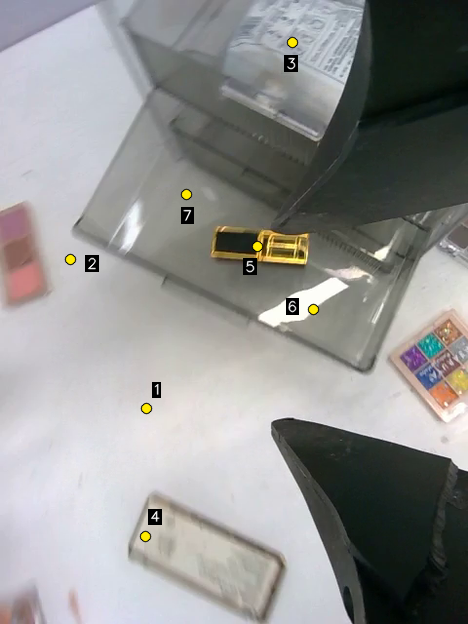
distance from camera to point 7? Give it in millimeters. 390 millimeters.
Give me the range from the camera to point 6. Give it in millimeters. 356 millimeters.
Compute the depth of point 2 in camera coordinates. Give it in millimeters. 393 millimeters.
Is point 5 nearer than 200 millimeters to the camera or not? No.
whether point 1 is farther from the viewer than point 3 Yes.
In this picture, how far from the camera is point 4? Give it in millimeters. 329 millimeters.
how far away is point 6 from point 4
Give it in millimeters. 250 millimeters.
